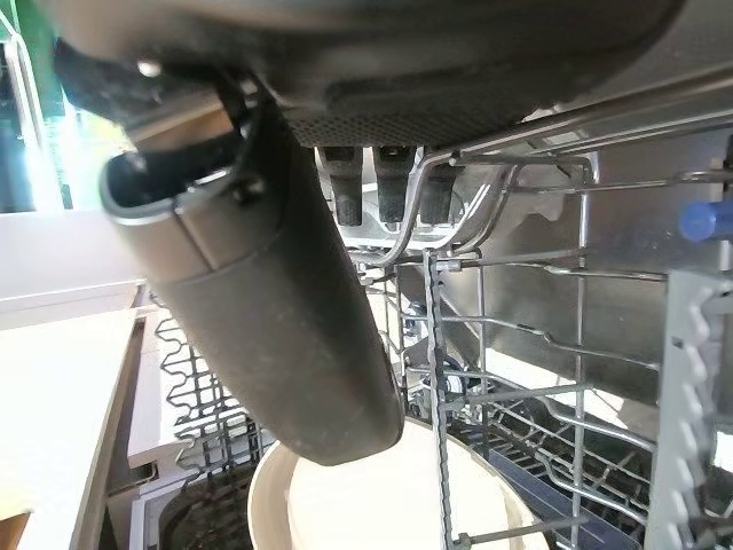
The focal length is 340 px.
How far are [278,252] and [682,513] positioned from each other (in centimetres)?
15.3

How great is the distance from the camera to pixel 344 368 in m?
0.08

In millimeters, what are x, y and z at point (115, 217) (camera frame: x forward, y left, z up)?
(53, 38, 11)

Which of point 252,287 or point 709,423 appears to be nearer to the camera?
point 252,287

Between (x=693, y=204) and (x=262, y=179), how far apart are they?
170mm

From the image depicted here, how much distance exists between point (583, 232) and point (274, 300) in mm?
193

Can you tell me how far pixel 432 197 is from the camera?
0.414 ft

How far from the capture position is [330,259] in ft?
0.22

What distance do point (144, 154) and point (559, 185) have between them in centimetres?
17.8

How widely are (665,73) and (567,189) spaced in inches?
2.46

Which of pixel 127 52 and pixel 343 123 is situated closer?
pixel 127 52

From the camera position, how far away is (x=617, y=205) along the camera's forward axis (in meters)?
0.17

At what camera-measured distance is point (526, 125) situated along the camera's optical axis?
0.09 meters

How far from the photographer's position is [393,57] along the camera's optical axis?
4.8cm

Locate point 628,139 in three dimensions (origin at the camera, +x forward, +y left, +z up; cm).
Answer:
(12.7, -9.5, 5.4)

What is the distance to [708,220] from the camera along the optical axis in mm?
139

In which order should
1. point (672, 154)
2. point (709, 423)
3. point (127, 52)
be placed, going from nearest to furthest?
point (127, 52)
point (709, 423)
point (672, 154)

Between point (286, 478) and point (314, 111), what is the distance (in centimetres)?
31.2

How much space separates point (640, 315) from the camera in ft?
0.59

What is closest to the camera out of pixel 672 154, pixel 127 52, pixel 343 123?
pixel 127 52

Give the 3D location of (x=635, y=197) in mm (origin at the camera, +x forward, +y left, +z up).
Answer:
(170, -131, 44)

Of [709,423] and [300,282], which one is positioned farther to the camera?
[709,423]

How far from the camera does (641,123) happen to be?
11.8 cm
